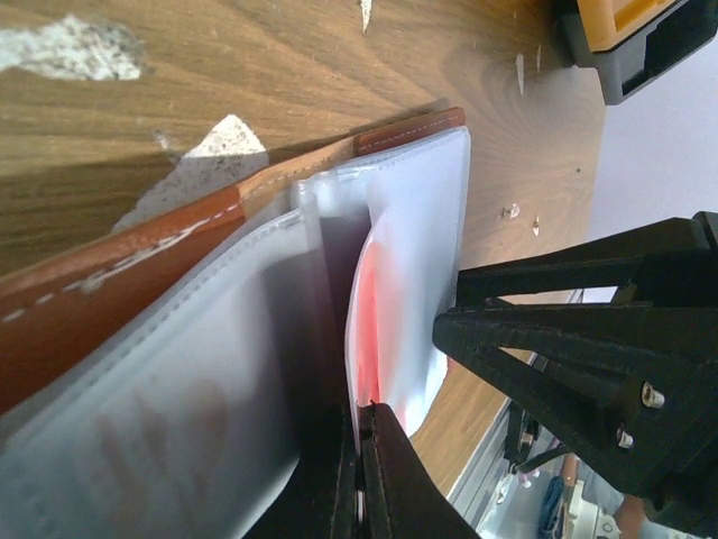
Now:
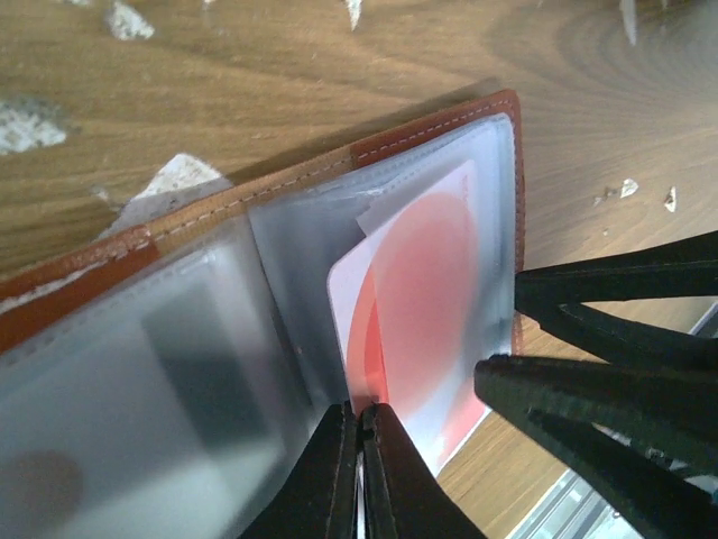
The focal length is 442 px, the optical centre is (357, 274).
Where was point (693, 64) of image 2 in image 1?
[550, 119]
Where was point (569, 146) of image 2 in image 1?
[484, 168]
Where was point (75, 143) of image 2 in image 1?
[147, 83]
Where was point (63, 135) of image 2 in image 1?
[138, 72]
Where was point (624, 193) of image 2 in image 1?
[512, 215]
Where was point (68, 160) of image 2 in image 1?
[139, 99]
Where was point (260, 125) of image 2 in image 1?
[294, 101]
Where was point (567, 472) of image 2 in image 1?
[469, 463]
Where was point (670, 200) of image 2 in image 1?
[536, 225]
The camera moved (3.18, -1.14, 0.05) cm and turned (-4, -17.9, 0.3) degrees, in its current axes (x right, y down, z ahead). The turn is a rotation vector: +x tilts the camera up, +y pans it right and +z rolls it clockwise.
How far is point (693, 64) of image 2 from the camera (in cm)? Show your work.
In image 1: (550, 119)
Lens distortion: small
Without the rotation = (550, 119) rotated by (4, 17.9, -0.3) degrees = (757, 41)
Parallax in x = 757 - 693 = 64 px
Pixels from centre = 757 - 357 = 400 px
Depth = (focal length * move right - pixels from centre * move ahead) / parallax = (442 * 3.18 - 400 * 0.05) / 64 = (1405.56 - 20) / 64 = 1385.56 / 64 = 21.6 cm
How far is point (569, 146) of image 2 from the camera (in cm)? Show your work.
In image 1: (484, 168)
Lens distortion: small
Without the rotation = (484, 168) rotated by (4, 17.9, -0.3) degrees = (659, 113)
Parallax in x = 659 - 569 = 90 px
Pixels from centre = 659 - 357 = 302 px
Depth = (focal length * move right - pixels from centre * move ahead) / parallax = (442 * 3.18 - 302 * 0.05) / 90 = (1405.56 - 15.1) / 90 = 1390.46 / 90 = 15.4 cm
